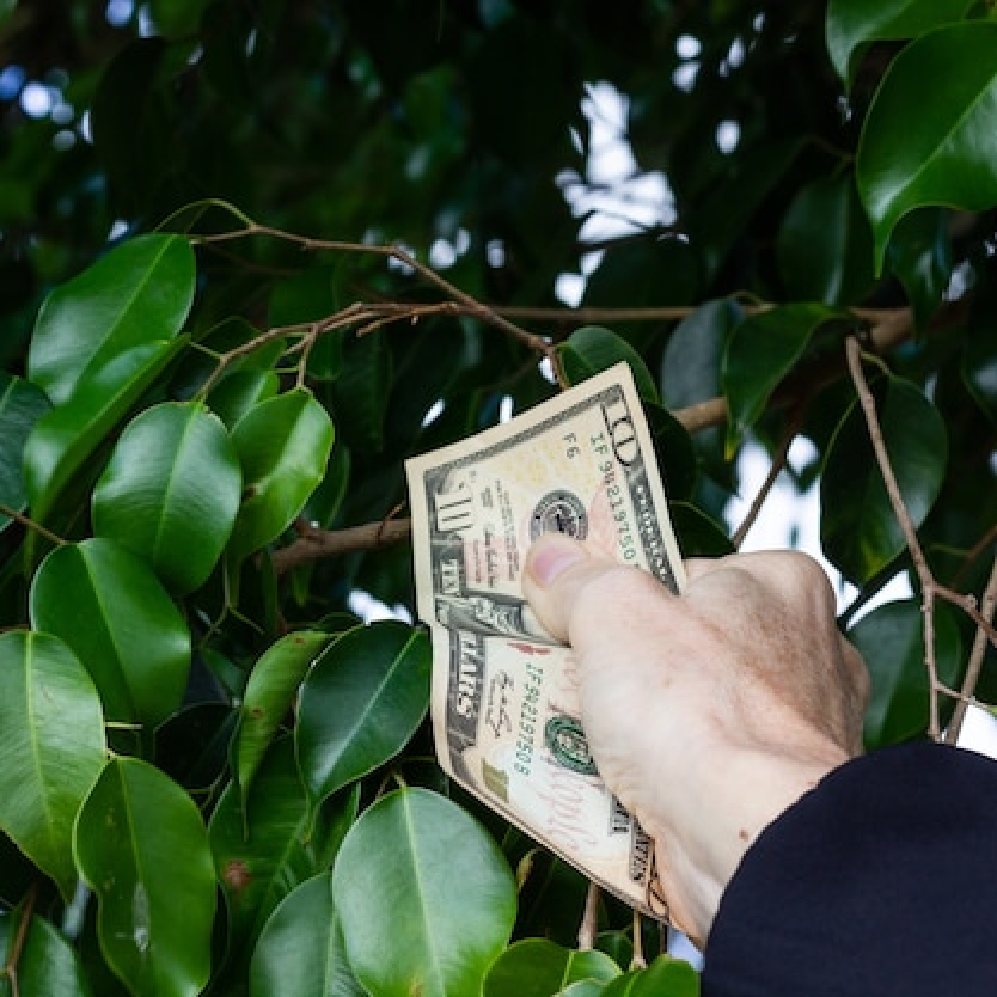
Which is nearer in depth, the green leaf seen at (29,742) or pixel (586,350)?
The green leaf seen at (29,742).
What is the distance between the camera and pixel (476,582)?
81.1 cm.
Tell me the distance between the banknote seen at (508,641) and the green leaf seen at (29,742).
14.6 cm.
At what distance from the camera does the banknote appear?
78.2 cm.
Taking depth into account, what's the distance between pixel (618,838) and pixel (476,582)?
10.1 cm.
Straight-line distance, pixel (586,350) to pixel (278,455)?
12.3 cm.
